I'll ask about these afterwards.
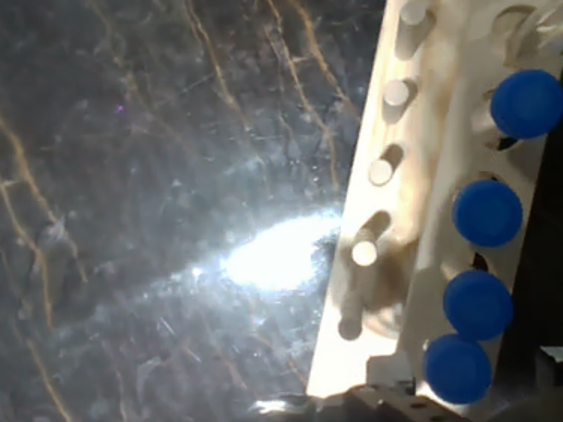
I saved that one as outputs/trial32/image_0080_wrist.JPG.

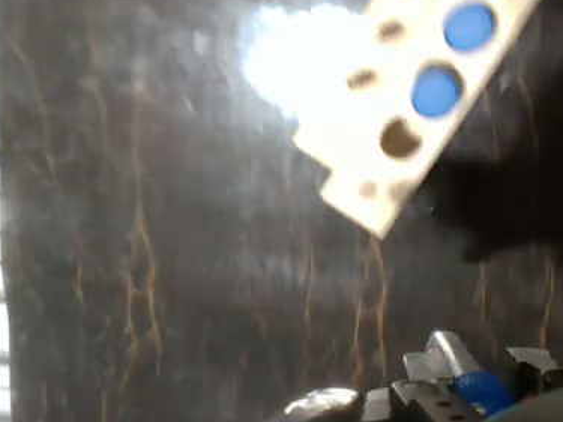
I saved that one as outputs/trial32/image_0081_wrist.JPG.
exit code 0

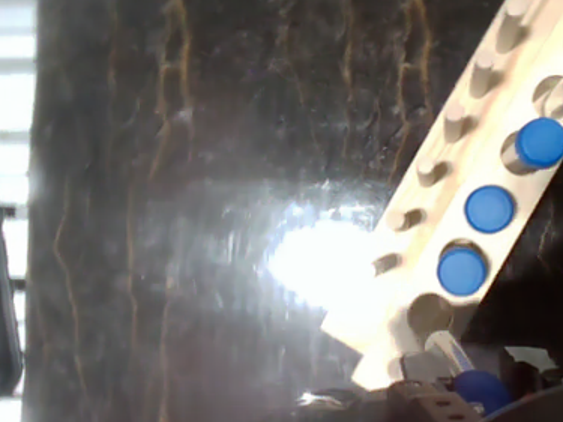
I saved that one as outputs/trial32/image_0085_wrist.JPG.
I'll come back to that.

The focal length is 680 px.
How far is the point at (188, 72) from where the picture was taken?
approximately 42.6cm
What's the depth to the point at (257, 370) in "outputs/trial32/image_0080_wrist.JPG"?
approximately 32.6cm
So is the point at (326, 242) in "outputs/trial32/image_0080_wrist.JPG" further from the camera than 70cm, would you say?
no
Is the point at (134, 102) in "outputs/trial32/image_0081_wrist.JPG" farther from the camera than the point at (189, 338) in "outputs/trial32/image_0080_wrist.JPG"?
yes
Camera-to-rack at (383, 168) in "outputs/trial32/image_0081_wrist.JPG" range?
approximately 31.3cm
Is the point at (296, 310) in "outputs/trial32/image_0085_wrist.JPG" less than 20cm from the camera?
no
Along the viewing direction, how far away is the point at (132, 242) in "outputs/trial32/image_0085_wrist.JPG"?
approximately 42.8cm
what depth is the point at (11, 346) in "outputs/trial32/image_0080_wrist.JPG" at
approximately 33.8cm
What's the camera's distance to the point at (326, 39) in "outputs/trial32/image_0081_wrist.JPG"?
approximately 38.6cm
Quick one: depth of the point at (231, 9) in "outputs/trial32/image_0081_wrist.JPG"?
approximately 39.2cm
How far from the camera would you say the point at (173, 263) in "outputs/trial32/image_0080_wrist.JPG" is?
approximately 32.8cm
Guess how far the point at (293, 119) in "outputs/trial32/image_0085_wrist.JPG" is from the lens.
approximately 41.1cm
